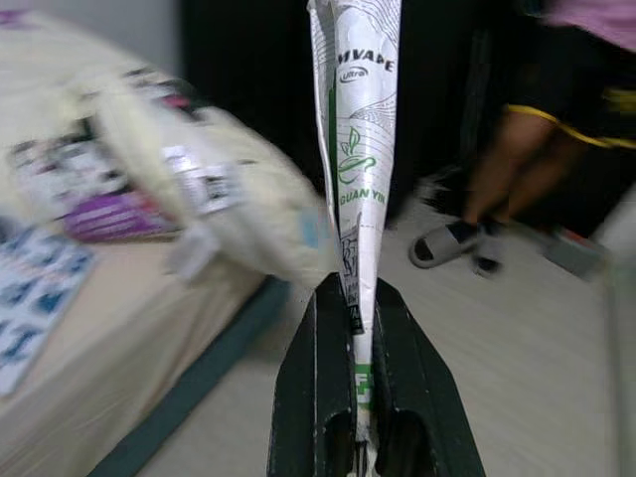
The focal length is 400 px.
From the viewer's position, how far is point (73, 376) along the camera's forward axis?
533 mm

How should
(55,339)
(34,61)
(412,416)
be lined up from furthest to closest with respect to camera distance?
1. (34,61)
2. (55,339)
3. (412,416)

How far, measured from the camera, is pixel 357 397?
0.243 ft

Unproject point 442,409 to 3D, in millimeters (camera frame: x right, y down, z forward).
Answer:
(20, 29, 66)

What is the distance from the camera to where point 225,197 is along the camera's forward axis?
0.577 m

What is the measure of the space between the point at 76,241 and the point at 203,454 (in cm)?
55.2

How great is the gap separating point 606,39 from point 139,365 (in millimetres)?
1151

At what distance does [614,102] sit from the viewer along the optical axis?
100.0cm

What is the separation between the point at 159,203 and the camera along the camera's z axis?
1.939 feet

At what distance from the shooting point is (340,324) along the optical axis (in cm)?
7.8

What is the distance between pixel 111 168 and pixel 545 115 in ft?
3.262

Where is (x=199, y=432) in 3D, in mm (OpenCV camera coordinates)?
(-265, 441, 897)

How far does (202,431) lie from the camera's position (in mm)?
901

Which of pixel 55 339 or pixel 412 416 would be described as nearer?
pixel 412 416

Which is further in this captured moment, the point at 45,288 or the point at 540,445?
the point at 540,445

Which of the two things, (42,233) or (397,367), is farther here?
(42,233)

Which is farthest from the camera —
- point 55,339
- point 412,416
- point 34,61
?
point 34,61

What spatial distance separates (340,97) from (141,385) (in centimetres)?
61.0

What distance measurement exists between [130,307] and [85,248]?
0.118m

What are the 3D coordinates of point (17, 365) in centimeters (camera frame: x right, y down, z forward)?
(-35.1, 15.3, 47.2)

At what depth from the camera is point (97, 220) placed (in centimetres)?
59.4

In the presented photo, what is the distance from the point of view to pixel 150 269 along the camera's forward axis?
0.612 metres

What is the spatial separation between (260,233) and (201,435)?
1.852 ft
